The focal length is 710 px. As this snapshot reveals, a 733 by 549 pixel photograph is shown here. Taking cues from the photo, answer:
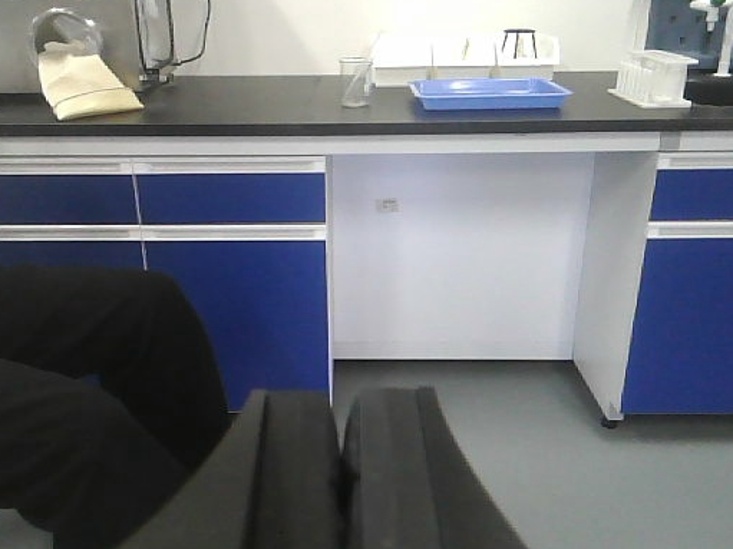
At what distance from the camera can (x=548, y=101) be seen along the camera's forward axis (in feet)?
4.823

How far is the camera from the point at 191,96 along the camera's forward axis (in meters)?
1.695

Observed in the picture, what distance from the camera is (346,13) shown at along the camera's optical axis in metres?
1.982

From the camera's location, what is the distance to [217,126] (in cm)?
137.2

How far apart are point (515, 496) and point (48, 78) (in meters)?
1.300

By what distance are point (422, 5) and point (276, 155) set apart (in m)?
0.832

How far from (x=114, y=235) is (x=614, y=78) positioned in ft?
4.347

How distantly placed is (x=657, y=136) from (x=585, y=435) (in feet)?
2.352

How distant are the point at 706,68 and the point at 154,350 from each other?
5.399 feet

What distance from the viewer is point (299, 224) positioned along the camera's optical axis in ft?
4.816

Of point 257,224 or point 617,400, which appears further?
point 617,400

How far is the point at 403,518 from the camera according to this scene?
8.2 cm

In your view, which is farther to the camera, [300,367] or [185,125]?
[300,367]

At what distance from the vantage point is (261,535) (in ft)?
0.266

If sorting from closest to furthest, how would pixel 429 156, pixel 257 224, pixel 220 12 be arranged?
pixel 257 224 → pixel 429 156 → pixel 220 12

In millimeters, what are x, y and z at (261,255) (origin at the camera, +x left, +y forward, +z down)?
(222, 1494, -39)

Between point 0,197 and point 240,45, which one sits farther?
point 240,45

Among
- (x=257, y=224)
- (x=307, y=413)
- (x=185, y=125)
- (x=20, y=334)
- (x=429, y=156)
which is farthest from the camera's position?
(x=429, y=156)

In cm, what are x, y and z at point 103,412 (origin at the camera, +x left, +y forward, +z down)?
(30.9, 83.1, 16.2)

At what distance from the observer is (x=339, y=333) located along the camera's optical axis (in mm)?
1955

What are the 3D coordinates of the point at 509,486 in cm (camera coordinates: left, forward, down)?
(-30.4, 153.6, 45.2)

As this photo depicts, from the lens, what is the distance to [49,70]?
4.759ft

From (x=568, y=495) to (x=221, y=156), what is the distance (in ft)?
3.283
